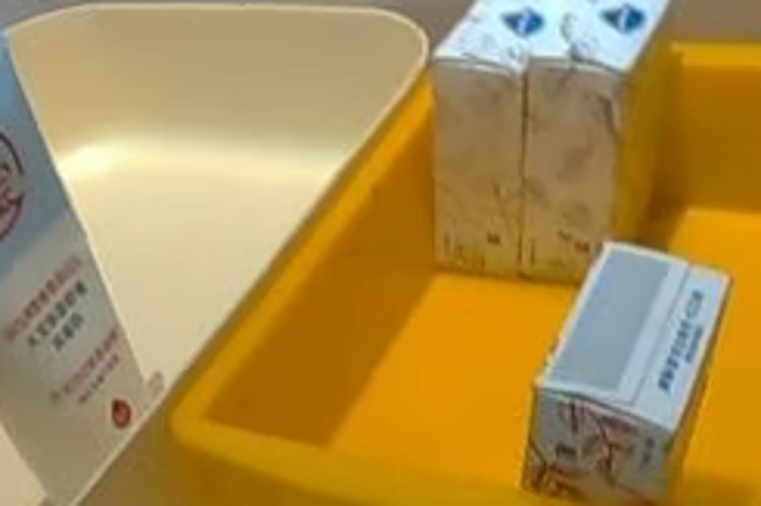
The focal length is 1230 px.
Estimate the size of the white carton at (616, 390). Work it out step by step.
True size ≈ 6.8 cm
Edge pixels: (586, 501), (655, 252)
Size in the image = √((655 − 586)² + (501 − 252)²) = 258 px
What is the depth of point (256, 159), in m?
0.60
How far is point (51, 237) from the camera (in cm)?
39.3
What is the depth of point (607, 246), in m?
0.33
